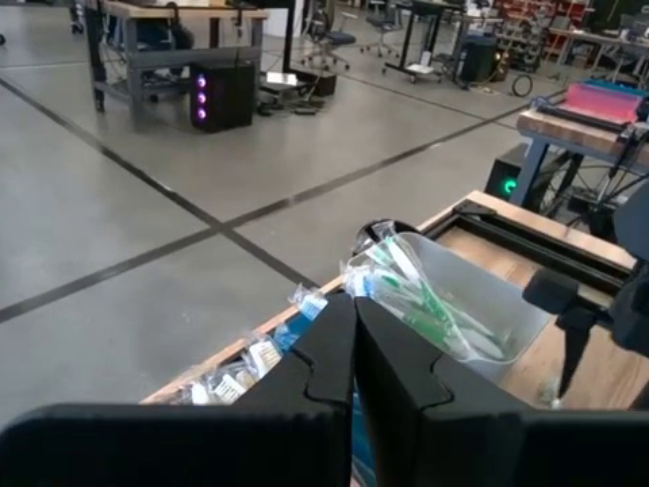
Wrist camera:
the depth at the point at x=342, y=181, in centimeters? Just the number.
298.9
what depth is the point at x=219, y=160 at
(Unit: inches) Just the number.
120.0
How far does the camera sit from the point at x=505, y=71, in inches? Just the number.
224.9
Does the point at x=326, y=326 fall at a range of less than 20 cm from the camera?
yes
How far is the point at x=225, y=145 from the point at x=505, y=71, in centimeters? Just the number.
420.7
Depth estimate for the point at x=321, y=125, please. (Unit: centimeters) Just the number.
394.0
